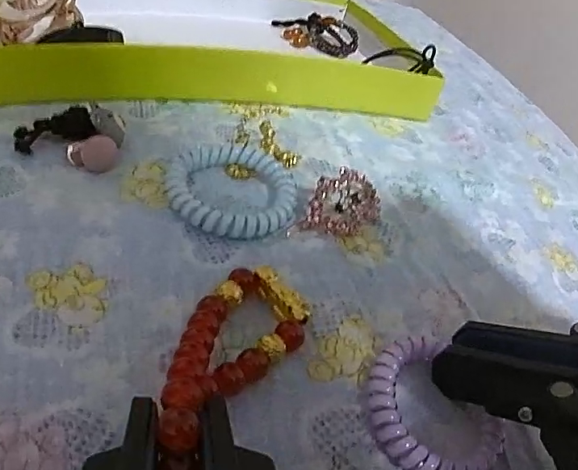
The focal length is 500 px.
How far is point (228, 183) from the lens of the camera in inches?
8.32

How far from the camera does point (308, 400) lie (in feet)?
0.476

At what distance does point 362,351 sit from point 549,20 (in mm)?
1332

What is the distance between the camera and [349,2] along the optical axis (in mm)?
395

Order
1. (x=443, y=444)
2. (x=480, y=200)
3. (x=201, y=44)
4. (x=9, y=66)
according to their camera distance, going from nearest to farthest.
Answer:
(x=443, y=444), (x=9, y=66), (x=480, y=200), (x=201, y=44)

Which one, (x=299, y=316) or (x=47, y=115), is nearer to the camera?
(x=299, y=316)

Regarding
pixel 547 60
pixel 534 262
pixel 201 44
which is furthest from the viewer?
pixel 547 60

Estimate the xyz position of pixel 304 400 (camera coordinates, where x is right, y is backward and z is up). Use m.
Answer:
(0.006, -0.145, -0.049)

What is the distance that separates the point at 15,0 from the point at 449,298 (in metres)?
0.291

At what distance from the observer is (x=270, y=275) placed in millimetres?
171

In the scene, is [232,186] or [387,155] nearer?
[232,186]

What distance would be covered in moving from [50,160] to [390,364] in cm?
15.8

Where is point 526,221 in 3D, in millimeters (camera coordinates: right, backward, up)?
(140, -266, 10)

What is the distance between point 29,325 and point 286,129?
0.553 ft

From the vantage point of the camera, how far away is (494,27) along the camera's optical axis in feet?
4.139

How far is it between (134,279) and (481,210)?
0.618 ft

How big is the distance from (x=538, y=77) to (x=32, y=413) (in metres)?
1.418

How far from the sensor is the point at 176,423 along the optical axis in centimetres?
10.2

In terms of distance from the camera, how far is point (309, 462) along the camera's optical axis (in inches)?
5.13

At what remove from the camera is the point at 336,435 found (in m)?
0.139

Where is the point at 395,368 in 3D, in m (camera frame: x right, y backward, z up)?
(0.036, -0.158, -0.043)

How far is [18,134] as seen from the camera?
0.193 m

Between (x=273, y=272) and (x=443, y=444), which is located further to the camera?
(x=273, y=272)
